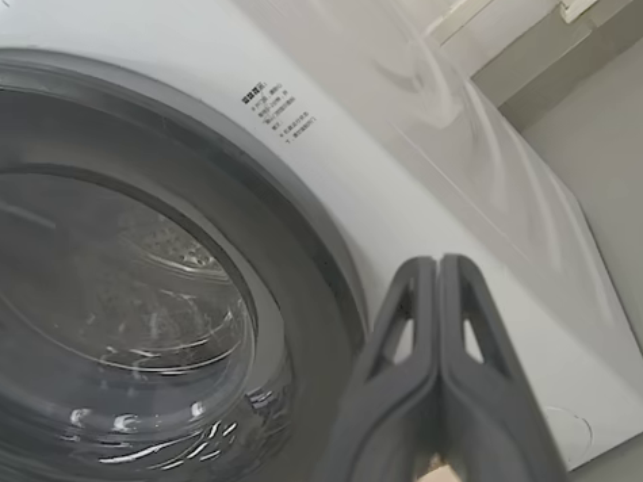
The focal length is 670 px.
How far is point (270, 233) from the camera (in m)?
0.476
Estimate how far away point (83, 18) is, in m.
0.441
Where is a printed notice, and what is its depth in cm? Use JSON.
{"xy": [270, 99], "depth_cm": 46.7}
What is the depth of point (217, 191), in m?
0.460
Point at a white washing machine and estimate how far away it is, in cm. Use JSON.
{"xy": [46, 137], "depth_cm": 44.8}
